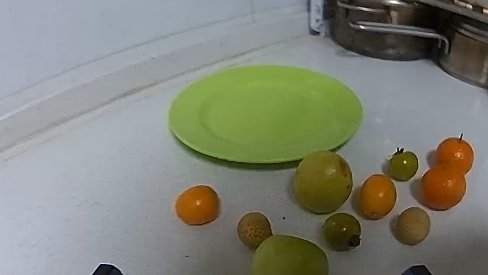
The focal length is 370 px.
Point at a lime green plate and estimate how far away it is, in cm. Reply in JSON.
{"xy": [266, 111], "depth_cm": 43.1}
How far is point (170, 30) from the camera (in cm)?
50.7
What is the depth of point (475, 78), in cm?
49.8
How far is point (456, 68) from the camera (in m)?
0.516
